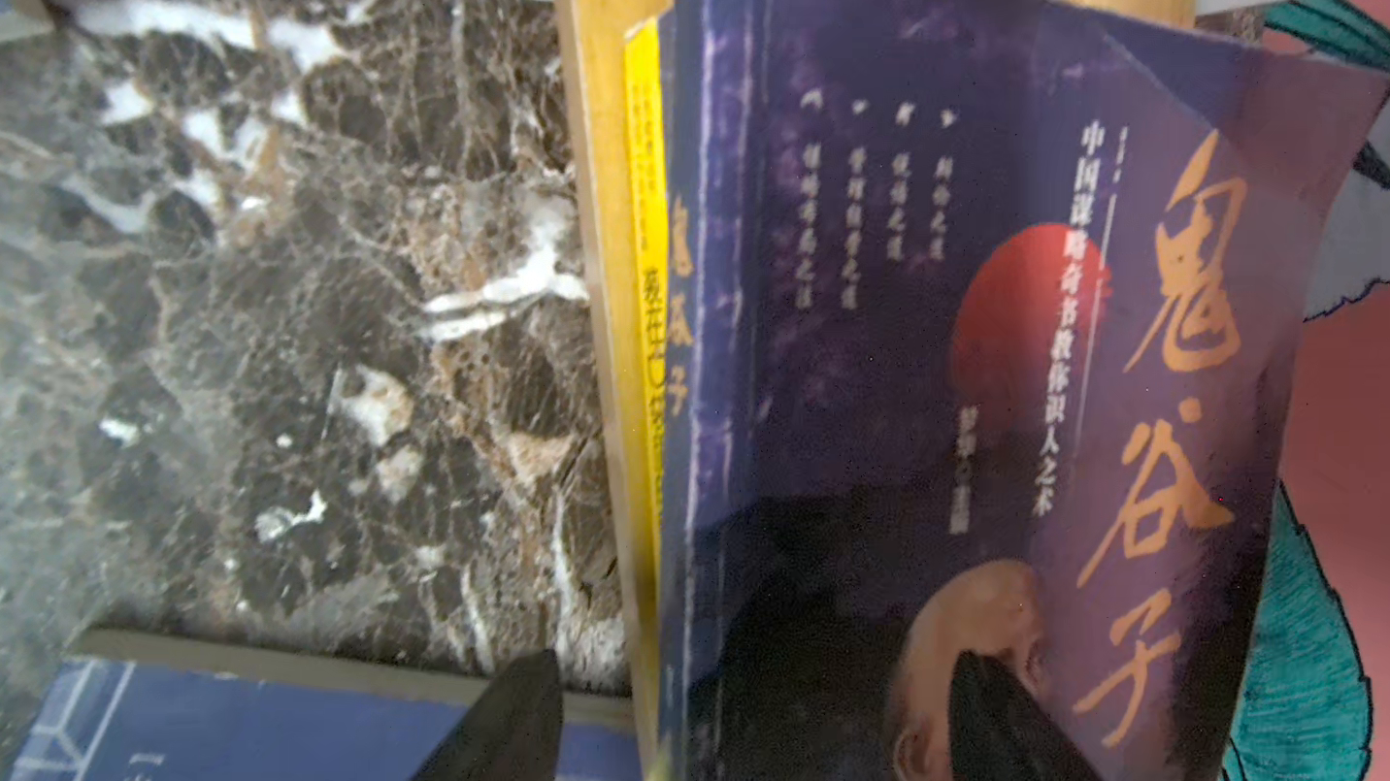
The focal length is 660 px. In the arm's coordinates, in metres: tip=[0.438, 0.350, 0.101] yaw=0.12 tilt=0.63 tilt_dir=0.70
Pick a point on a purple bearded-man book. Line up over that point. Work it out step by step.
Purple bearded-man book: pixel (937, 321)
Where the gripper would land: (727, 676)
Error right in the image ≈ 0.035 m
Error up in the image ≈ 0.048 m
Image right, in the arm's axes = (cos(yaw), sin(yaw)) = (cos(0.12), sin(0.12)) = (0.993, 0.120)
Image up, in the arm's axes = (-sin(yaw), cos(yaw)) = (-0.120, 0.993)
Move = error right × image right + error up × image up = 0.035 × (0.993, 0.120) + 0.048 × (-0.120, 0.993) = (0.029, 0.052) m
Target = tip + move = (0.438, 0.350) + (0.029, 0.052) = (0.467, 0.402) m
Length of the move = √(0.029² + 0.052²) = 0.060 m
Lined up before moving (within 0.02 m)? 0.060 ≥ 0.02, so no
